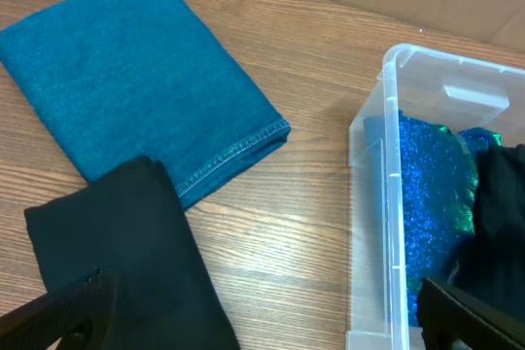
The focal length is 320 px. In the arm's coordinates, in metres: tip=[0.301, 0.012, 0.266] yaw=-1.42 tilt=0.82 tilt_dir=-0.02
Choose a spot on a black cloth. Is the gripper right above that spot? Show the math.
Black cloth: pixel (113, 227)
Where the gripper would land: (218, 289)
Gap right in the image ≈ -0.101 m
Gap up in the image ≈ 0.050 m
Image right, in the arm's axes = (cos(yaw), sin(yaw)) = (cos(-1.42), sin(-1.42)) = (0.150, -0.989)
Image up, in the arm's axes = (-sin(yaw), cos(yaw)) = (0.989, 0.150)
Move = gap right * image right + gap up * image up = -0.101 * (0.150, -0.989) + 0.050 * (0.989, 0.150) = (0.034, 0.107) m
New position = tip + move = (0.301, 0.012) + (0.034, 0.107) = (0.335, 0.119) m
Length of the move = sqrt(0.034^2 + 0.107^2) = 0.112 m
Lined up (within 0.02 m)? 0.112 >= 0.02, so no
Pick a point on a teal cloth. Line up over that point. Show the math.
Teal cloth: pixel (137, 87)
Where the gripper would land: (218, 289)
Gap right in the image ≈ -0.107 m
Gap up in the image ≈ 0.213 m
Image right, in the arm's axes = (cos(yaw), sin(yaw)) = (cos(-1.42), sin(-1.42)) = (0.150, -0.989)
Image up, in the arm's axes = (-sin(yaw), cos(yaw)) = (0.989, 0.150)
Move = gap right * image right + gap up * image up = -0.107 * (0.150, -0.989) + 0.213 * (0.989, 0.150) = (0.195, 0.138) m
New position = tip + move = (0.301, 0.012) + (0.195, 0.138) = (0.496, 0.150) m
Length of the move = sqrt(0.195^2 + 0.138^2) = 0.239 m
Lined up already (within 0.02 m)? 0.239 >= 0.02, so no
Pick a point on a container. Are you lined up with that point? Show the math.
Container: pixel (463, 92)
Where the gripper would land: (218, 289)
Gap right in the image ≈ 0.276 m
Gap up in the image ≈ 0.227 m
Image right, in the arm's axes = (cos(yaw), sin(yaw)) = (cos(-1.42), sin(-1.42)) = (0.150, -0.989)
Image up, in the arm's axes = (-sin(yaw), cos(yaw)) = (0.989, 0.150)
Move = gap right * image right + gap up * image up = 0.276 * (0.150, -0.989) + 0.227 * (0.989, 0.150) = (0.266, -0.239) m
New position = tip + move = (0.301, 0.012) + (0.266, -0.239) = (0.567, -0.227) m
Length of the move = sqrt(0.266^2 + (-0.239)^2) = 0.358 m
Lined up (within 0.02 m)? 0.358 >= 0.02, so no
